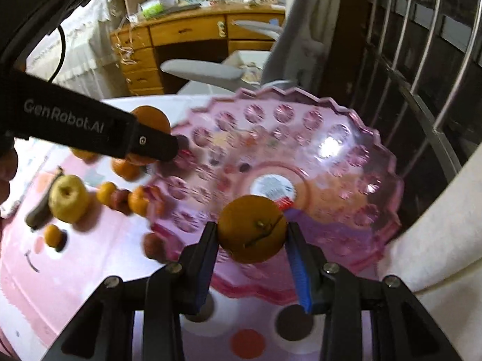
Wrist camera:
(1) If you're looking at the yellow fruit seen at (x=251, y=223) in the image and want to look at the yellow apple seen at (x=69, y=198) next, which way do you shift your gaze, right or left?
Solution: left
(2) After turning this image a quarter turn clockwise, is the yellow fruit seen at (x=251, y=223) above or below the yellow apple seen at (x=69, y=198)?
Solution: below
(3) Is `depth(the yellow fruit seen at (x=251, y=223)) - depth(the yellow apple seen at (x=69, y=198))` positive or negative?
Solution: negative
